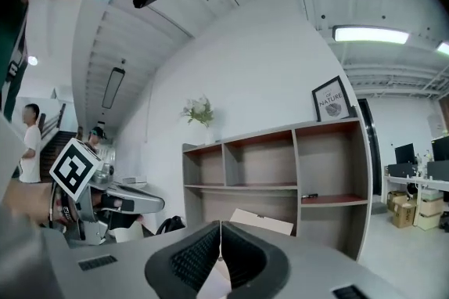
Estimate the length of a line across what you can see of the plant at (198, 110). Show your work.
Actual size: about 16.5 cm
Edge pixels: (184, 107), (212, 113)
Apparent size = sqrt((212 - 184)^2 + (113 - 107)^2) = 29 px
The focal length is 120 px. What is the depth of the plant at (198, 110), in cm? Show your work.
Depth = focal length * actual size / apparent size = 120 * 16.5 / 29 = 68.3 cm
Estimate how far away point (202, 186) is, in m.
0.625
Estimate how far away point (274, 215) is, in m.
0.520
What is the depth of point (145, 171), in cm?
140.4
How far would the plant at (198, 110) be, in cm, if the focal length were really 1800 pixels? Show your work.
Depth = focal length * actual size / apparent size = 1800 * 16.5 / 29 = 1024.1 cm
